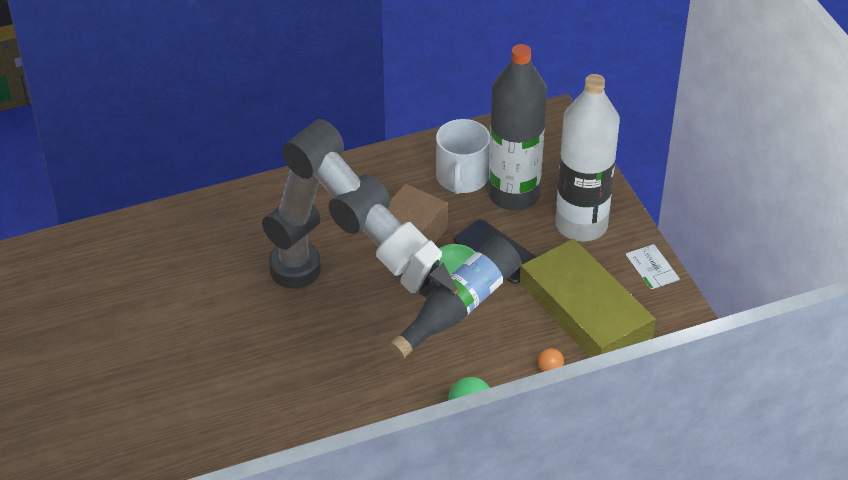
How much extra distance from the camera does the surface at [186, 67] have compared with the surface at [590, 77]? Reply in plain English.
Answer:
I'd say 1.23 metres.
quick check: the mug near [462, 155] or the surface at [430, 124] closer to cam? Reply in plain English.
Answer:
The mug near [462, 155].
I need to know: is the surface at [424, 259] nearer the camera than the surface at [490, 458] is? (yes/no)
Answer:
No
